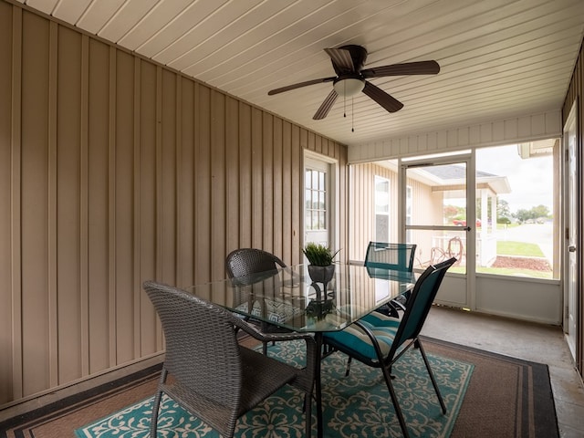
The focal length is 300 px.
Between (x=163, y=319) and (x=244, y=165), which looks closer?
(x=163, y=319)

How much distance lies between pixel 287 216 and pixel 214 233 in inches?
45.9

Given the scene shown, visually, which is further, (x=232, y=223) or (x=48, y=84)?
(x=232, y=223)

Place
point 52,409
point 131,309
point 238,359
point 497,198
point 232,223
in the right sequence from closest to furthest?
point 238,359
point 52,409
point 131,309
point 232,223
point 497,198

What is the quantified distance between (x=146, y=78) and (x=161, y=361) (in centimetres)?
235

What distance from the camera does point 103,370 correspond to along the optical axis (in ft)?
7.17

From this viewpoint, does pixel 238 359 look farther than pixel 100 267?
No

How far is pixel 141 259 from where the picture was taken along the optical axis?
2.39 metres

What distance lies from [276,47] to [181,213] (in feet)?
5.20

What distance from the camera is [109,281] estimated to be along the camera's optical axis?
87.3 inches

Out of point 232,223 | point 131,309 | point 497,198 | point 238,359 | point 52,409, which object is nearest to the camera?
point 238,359

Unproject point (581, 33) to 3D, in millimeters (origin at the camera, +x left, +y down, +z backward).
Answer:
(-1958, -1255, -1995)

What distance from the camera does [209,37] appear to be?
212cm

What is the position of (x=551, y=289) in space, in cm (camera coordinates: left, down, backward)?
(-300, 82, -341)

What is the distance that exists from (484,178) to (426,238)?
1.09m

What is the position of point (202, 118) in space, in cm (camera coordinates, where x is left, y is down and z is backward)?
(87, -97, -285)

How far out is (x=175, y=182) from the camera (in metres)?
2.62

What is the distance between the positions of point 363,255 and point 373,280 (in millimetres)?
3590

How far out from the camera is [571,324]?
2785 millimetres

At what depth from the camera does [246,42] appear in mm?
2174

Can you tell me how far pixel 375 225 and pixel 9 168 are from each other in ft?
18.5

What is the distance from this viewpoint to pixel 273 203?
3615 mm

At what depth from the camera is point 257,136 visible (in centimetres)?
343
